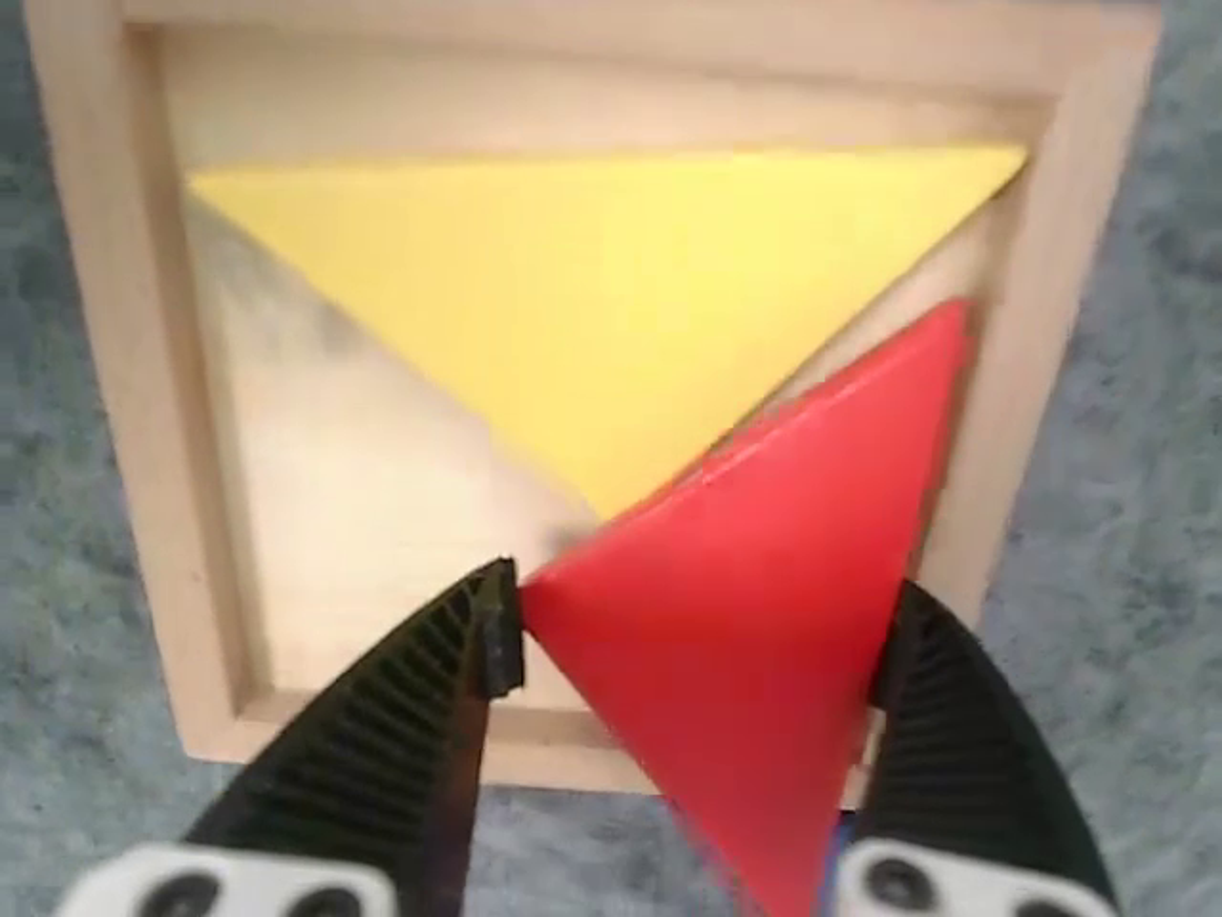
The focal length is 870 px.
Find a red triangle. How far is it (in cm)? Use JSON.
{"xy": [718, 619], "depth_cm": 11.6}
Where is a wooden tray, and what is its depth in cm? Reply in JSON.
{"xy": [298, 520], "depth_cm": 13.6}
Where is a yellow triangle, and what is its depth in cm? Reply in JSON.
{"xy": [617, 304], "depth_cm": 11.7}
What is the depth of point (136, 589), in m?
0.14
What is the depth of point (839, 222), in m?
0.11
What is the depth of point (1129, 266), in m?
0.12
